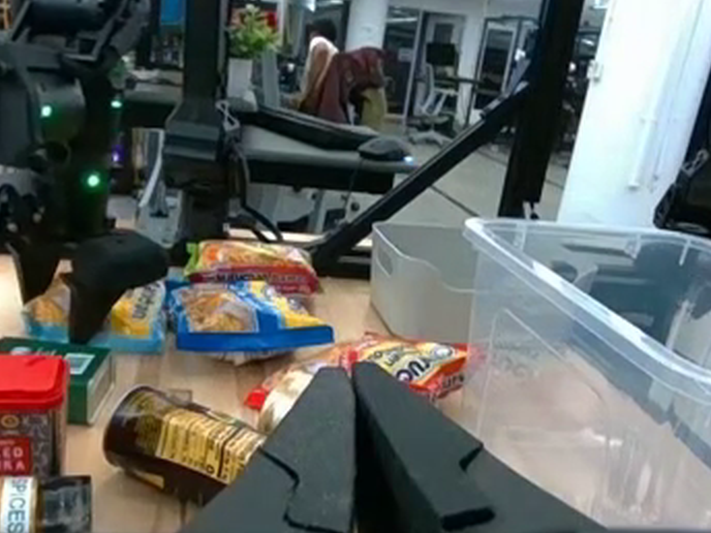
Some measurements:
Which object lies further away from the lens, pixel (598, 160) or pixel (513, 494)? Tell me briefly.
That would be pixel (598, 160).
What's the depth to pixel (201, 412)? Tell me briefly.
Looks like 35.0 cm.
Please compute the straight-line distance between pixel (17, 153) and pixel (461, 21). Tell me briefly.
415.7 cm
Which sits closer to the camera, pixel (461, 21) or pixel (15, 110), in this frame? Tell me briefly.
Pixel (15, 110) is closer to the camera.
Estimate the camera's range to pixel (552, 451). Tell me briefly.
The depth is 35.6 cm.
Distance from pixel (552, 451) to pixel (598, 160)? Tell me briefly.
Roughly 349.3 cm in a straight line.
